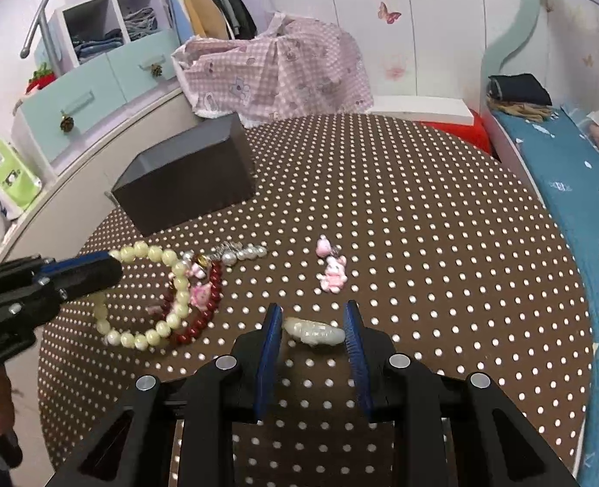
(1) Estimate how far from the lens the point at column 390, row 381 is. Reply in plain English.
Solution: Relative to the camera, the point at column 390, row 381 sits at a depth of 0.071 m.
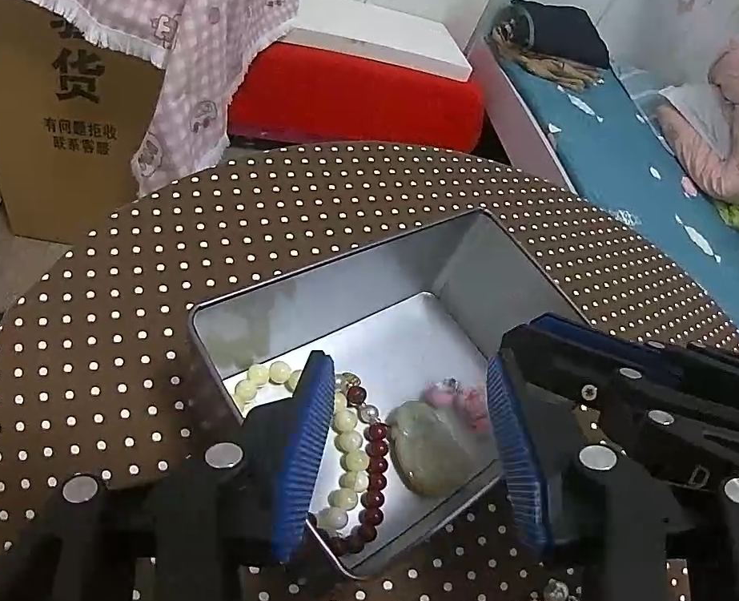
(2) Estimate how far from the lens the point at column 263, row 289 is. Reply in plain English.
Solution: Relative to the camera, the point at column 263, row 289 sits at a depth of 0.159 m.
